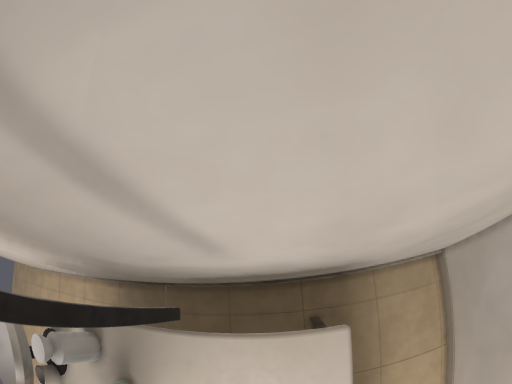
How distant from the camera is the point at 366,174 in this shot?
0.173 m

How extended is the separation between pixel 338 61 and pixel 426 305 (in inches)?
62.91

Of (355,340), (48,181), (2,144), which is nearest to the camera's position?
(2,144)

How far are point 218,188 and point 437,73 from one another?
0.169m

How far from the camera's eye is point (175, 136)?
12.1cm

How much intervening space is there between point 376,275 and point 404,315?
0.333m

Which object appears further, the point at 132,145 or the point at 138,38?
the point at 132,145

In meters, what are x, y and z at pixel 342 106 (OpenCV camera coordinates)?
(0.044, -0.044, 0.106)

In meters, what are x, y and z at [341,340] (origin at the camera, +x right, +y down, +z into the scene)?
(0.232, 0.403, 0.501)

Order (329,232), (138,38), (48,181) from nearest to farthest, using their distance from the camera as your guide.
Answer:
(138,38) → (48,181) → (329,232)

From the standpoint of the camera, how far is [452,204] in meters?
0.273

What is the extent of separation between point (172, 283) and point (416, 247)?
1.345 m

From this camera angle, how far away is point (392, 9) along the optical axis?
56 millimetres

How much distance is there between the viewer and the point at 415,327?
0.990 m

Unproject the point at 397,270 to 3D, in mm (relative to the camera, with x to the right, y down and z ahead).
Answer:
(877, 487, 1174)

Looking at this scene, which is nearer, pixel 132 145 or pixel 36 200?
pixel 132 145

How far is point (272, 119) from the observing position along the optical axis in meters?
0.114

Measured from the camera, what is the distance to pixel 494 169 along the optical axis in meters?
0.172

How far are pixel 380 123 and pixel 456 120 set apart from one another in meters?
0.064

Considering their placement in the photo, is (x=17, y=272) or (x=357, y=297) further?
(x=17, y=272)

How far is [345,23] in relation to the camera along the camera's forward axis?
0.213 feet

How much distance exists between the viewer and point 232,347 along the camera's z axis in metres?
0.543

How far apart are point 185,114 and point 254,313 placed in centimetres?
136.8
